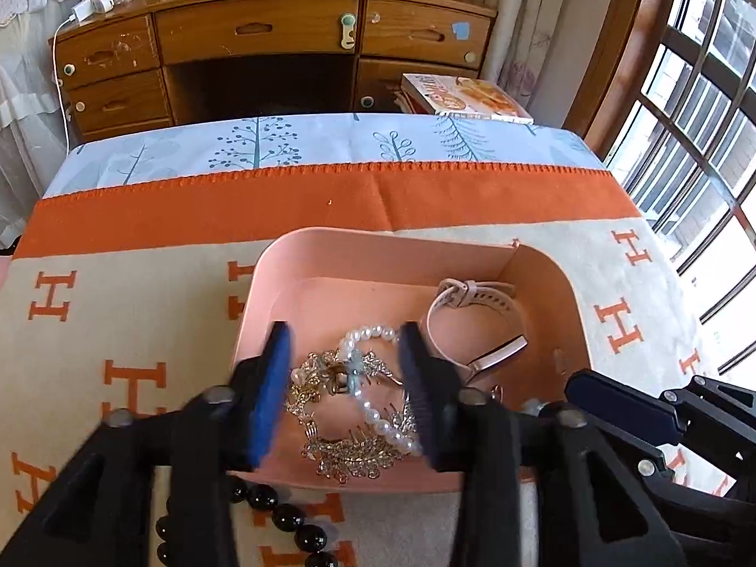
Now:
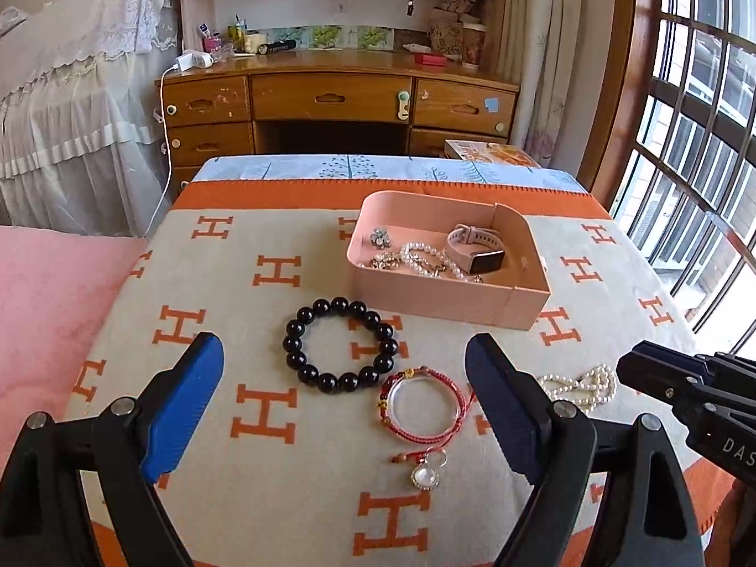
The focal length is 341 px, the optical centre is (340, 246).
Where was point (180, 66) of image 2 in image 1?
[77, 16]
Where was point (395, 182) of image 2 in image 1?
[330, 169]
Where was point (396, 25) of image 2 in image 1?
out of view
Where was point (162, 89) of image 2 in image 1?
[56, 47]
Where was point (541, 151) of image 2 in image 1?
[520, 87]
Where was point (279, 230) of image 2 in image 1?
[135, 300]
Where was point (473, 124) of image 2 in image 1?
[437, 53]
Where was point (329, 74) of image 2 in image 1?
[251, 0]
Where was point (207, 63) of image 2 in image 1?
[107, 7]
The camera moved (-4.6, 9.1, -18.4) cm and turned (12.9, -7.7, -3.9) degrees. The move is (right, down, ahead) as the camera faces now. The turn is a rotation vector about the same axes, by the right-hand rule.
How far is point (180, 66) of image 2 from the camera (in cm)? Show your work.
Same point in image 1: (77, 16)
Lens distortion: too large to triangulate
Depth by eye: about 95.7 cm
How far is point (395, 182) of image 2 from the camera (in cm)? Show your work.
Same point in image 1: (330, 169)
Lens distortion: small
With the camera's turn undone = (330, 169) rotated by (-12.9, 7.7, 3.9) degrees = (378, 248)
Disparity in y = 248 - 182 = 66 px
Pixels from centre = 248 - 246 = 2 px
Depth = (focal length * move down - pixels from centre * move ahead) / disparity = (341 * 9.1 - 2 * (-18.4)) / 66 = (3103.1 - (-36.8)) / 66 = 3139.9 / 66 = 47.6 cm
